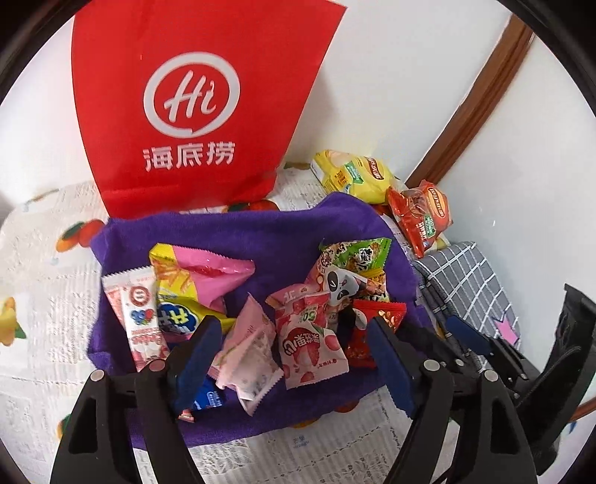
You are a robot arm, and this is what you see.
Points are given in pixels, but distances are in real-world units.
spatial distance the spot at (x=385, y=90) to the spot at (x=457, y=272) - 13.8 inches.
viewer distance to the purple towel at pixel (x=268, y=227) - 10.2 inches.
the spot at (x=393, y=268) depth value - 10.5 inches.
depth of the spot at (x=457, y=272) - 12.9 inches.
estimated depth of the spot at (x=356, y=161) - 14.0 inches.
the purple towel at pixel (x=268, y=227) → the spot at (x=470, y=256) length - 16.1 inches.
